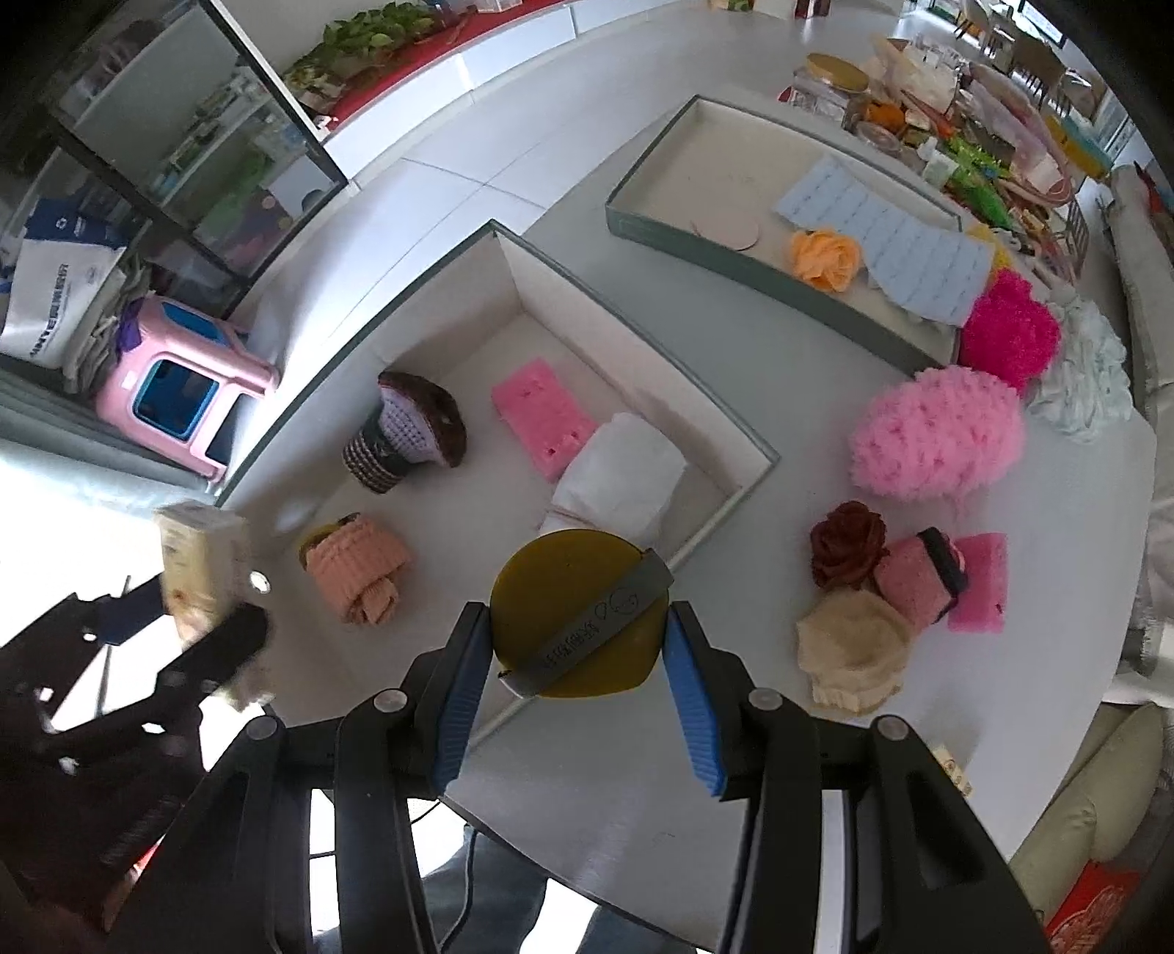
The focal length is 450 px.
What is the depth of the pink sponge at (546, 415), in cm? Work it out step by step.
Real span ≈ 4.4 cm
Edge pixels: (518, 439), (572, 394)
Span in the image = sqrt((572 - 518)^2 + (439 - 394)^2) = 70 px
Distance from the camera = focal length * real span / span in the image = 450 * 4.4 / 70 = 28.3 cm
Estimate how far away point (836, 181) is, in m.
0.28
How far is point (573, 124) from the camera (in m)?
1.03
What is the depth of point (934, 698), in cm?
23.2
